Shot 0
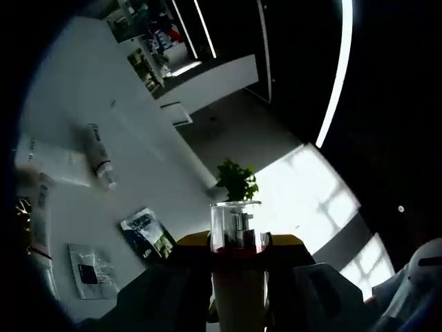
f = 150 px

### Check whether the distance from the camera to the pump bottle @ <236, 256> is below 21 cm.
Yes

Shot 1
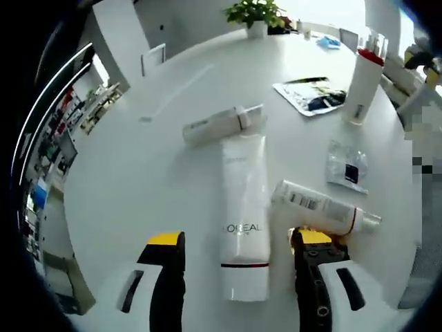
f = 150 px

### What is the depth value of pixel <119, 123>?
34.3 cm

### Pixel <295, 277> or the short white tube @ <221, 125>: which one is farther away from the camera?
The short white tube @ <221, 125>

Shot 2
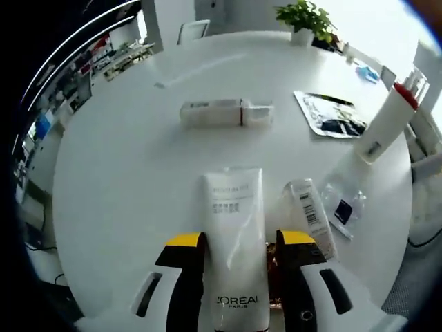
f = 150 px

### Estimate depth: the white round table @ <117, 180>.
15.2 cm

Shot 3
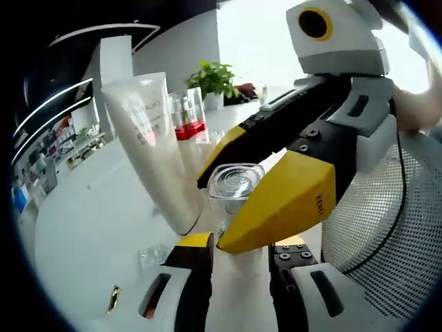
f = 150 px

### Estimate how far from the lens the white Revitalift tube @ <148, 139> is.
9.0 cm

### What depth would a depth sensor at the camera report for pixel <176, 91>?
224.6 cm

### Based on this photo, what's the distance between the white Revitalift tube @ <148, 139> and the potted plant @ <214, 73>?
91.9 cm

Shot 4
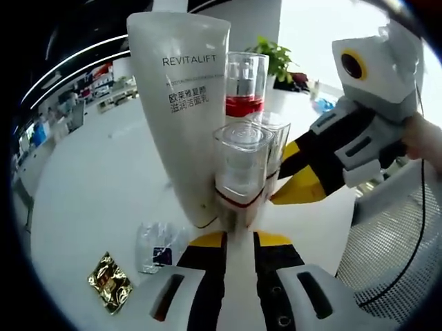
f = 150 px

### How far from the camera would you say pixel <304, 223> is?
16.3 cm

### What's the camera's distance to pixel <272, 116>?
10.0 cm

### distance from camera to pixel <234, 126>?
8.6 cm

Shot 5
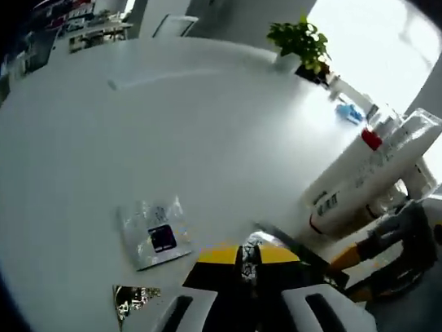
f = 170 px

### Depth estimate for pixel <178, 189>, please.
17.9 cm

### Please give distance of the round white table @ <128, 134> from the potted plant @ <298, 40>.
91.4 cm

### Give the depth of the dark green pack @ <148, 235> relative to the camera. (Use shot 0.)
21.4 cm

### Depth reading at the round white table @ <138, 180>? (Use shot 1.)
20.1 cm

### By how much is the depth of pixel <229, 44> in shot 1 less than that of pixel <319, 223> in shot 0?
147.3 cm

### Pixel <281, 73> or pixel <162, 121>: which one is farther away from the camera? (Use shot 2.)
Pixel <281, 73>

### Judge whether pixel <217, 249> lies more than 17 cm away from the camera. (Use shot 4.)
No

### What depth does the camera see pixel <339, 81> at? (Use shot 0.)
112.6 cm

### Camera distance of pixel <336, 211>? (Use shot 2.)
12.5 cm

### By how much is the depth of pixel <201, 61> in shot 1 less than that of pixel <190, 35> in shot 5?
192.4 cm

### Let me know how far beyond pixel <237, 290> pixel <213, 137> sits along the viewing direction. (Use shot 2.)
9.0 cm

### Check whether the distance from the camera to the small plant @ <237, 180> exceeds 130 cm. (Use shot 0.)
No

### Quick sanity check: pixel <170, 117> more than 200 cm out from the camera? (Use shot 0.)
No

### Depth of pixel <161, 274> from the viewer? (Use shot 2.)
5.3 cm

